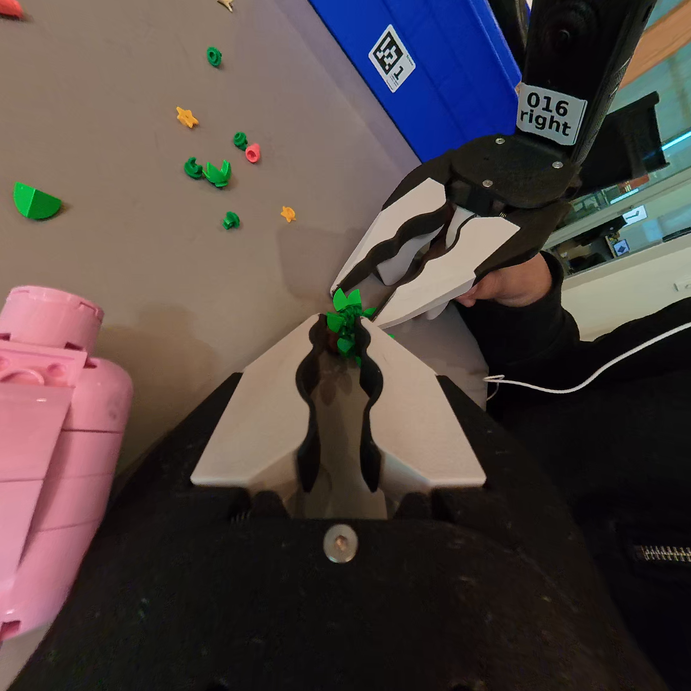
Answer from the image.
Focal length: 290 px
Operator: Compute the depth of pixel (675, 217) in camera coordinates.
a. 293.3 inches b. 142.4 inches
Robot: b.
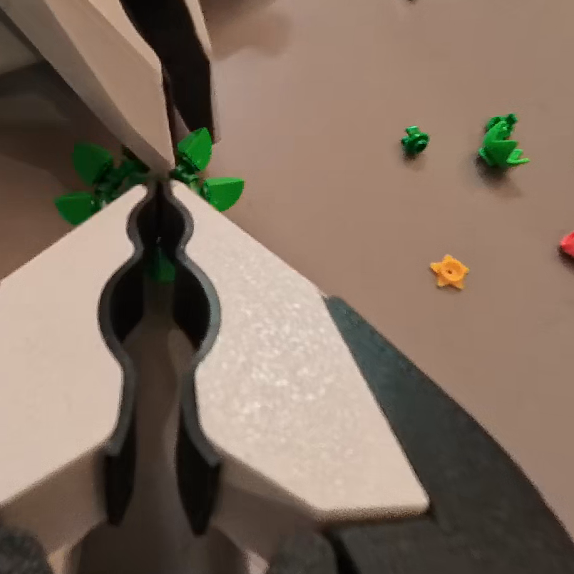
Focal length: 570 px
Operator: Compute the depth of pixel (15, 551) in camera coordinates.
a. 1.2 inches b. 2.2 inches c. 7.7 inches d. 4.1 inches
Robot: b.
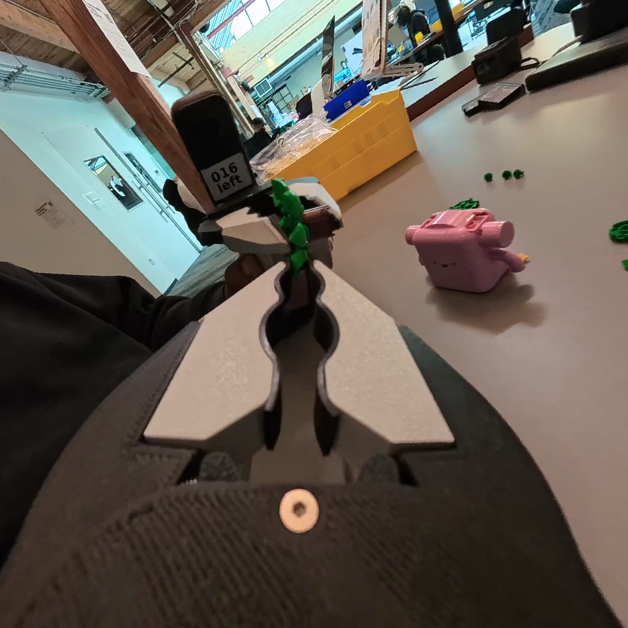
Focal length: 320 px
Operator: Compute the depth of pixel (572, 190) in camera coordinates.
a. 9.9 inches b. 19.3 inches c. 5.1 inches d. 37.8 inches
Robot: a.
